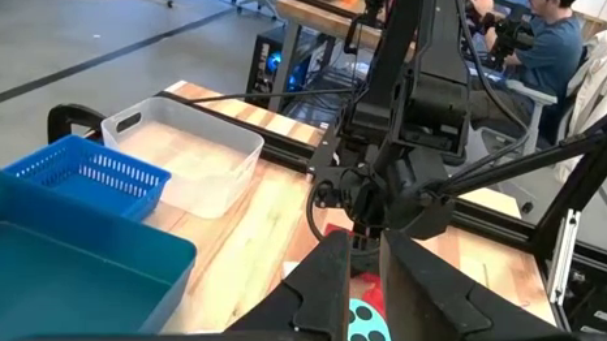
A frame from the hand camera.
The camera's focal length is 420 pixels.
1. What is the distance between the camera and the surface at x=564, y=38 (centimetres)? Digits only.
171
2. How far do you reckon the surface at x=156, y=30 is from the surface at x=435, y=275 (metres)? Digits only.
4.03
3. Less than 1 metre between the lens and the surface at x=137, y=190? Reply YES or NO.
YES
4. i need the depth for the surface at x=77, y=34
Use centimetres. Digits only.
323
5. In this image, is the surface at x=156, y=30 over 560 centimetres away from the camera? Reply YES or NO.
NO
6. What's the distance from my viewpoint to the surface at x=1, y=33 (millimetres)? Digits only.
2938
